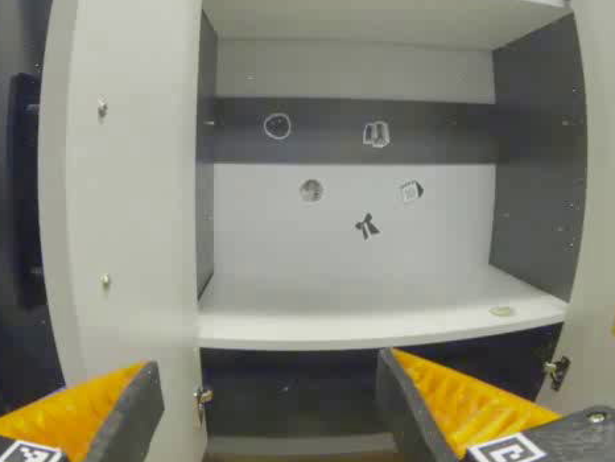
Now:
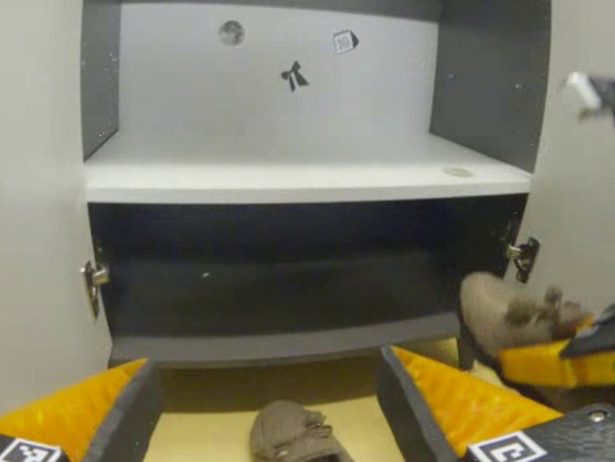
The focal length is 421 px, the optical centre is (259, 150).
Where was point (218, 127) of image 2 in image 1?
[301, 268]
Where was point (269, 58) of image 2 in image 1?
[345, 212]
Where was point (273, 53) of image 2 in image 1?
[348, 207]
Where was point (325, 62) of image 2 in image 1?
[394, 212]
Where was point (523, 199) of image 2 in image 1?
[558, 327]
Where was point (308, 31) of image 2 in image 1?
[378, 184]
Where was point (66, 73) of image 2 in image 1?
[185, 258]
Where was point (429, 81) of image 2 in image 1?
[488, 219]
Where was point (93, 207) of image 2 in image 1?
[203, 351]
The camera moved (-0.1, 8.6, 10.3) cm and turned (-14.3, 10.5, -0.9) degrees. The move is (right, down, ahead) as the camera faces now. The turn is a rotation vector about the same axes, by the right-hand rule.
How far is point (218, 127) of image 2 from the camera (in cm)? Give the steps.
Match in image 1: (301, 268)
Lens distortion: too large to triangulate
Depth ≈ 60.0 cm
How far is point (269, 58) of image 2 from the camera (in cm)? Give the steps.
Match in image 1: (345, 212)
Lens distortion: too large to triangulate
Depth ≈ 58.9 cm
